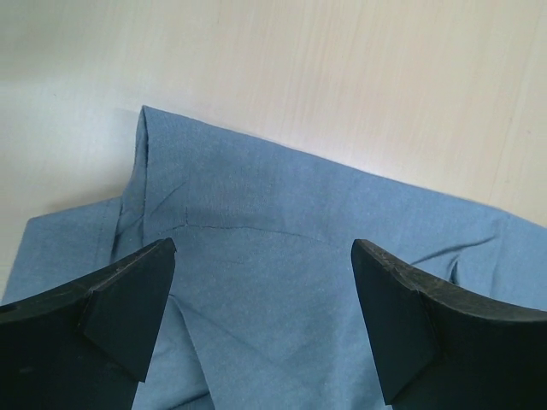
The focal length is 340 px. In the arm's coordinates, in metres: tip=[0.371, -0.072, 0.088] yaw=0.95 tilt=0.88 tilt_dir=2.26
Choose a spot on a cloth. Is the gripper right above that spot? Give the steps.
Cloth: pixel (262, 330)
Spot straight below the gripper: (236, 230)
Gap right in the picture ≈ 0.017 m
Gap up in the picture ≈ -0.069 m
Picture right, in the arm's axes = (cos(yaw), sin(yaw)) = (cos(0.95), sin(0.95)) = (0.582, 0.813)
Picture up, in the arm's axes = (-sin(yaw), cos(yaw)) = (-0.813, 0.582)
Move = gap right × picture right + gap up × picture up = 0.017 × (0.582, 0.813) + (-0.069) × (-0.813, 0.582) = (0.066, -0.026) m
Goal = tip + move = (0.371, -0.072) + (0.066, -0.026) = (0.437, -0.098) m
Length of the move = √(0.066² + (-0.026)²) = 0.071 m
Lined up (within 0.02 m)? 0.071 ≥ 0.02, so no
